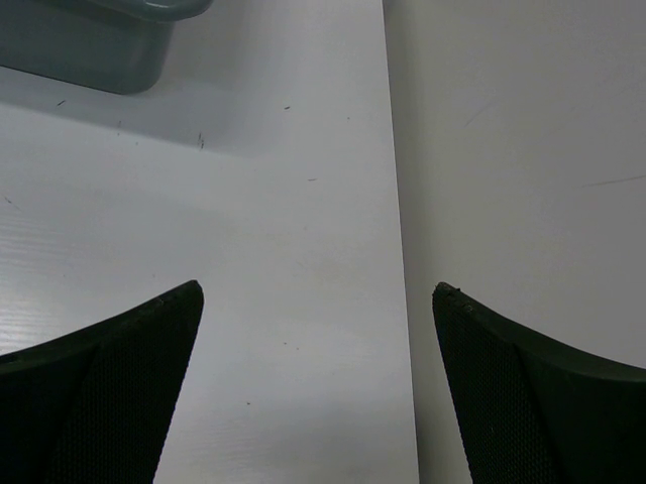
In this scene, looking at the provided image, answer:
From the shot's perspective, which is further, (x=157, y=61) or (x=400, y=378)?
(x=400, y=378)

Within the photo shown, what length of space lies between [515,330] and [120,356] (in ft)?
0.313

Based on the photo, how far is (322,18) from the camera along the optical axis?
513mm

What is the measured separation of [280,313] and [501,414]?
11.56 inches

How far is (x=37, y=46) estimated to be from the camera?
29.6cm

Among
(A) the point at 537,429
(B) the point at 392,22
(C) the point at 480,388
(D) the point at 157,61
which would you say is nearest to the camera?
(A) the point at 537,429

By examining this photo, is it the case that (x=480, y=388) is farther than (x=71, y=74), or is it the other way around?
(x=71, y=74)

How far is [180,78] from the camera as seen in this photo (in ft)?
1.295

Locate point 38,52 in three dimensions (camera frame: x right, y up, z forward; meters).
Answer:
(-0.227, 0.144, 0.304)

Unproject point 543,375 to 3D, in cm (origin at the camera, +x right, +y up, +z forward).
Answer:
(3.8, -2.5, 7.1)

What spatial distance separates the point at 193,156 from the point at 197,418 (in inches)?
9.12

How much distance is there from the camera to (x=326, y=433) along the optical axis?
1.167 ft

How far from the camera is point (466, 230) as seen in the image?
1.357 feet

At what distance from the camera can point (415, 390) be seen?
44.0 centimetres

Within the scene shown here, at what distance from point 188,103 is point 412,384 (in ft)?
1.253

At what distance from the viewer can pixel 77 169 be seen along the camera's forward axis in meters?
0.327

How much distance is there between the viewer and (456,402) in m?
0.121
